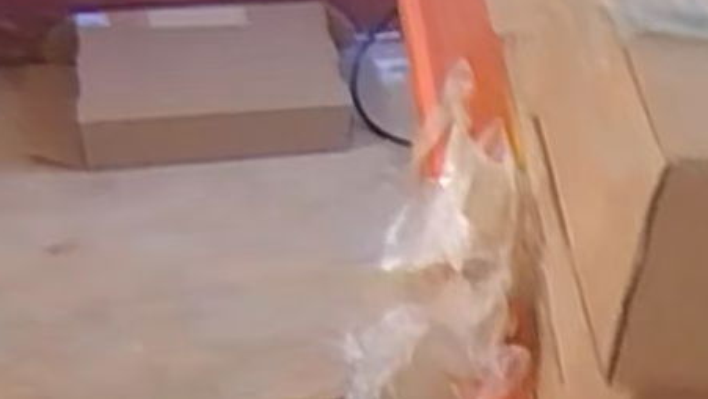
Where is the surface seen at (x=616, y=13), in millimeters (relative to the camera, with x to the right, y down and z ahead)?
(60, -43, 280)

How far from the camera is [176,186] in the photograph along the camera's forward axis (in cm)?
162.7

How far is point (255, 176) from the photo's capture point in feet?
5.405

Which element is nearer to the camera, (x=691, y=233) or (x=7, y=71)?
(x=691, y=233)

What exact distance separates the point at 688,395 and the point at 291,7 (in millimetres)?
1560

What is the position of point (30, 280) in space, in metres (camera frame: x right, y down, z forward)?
(-0.382, 0.096, 1.504)

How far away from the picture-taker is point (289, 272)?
150.0 centimetres

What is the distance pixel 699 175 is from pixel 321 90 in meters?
1.454

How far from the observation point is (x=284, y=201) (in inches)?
63.96

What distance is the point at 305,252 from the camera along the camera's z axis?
59.93 inches

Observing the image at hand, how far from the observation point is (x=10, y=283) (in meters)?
1.504

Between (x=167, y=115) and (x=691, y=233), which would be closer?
(x=691, y=233)

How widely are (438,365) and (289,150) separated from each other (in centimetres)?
120.0

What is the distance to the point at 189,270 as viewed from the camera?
4.911 ft

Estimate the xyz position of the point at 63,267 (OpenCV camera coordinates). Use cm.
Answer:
(-34.5, 8.2, 150.8)

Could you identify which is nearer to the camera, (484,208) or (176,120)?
(484,208)

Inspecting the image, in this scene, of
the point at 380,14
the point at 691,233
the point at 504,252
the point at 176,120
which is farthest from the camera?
the point at 380,14

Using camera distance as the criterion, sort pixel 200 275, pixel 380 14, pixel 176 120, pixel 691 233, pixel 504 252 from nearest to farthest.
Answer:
pixel 691 233 < pixel 504 252 < pixel 200 275 < pixel 176 120 < pixel 380 14

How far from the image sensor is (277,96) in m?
1.682

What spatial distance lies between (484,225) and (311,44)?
1315 mm

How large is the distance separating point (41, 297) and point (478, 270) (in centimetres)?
108.6

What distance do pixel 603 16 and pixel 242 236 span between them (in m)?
1.290

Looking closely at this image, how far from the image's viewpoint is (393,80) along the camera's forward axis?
1783 mm
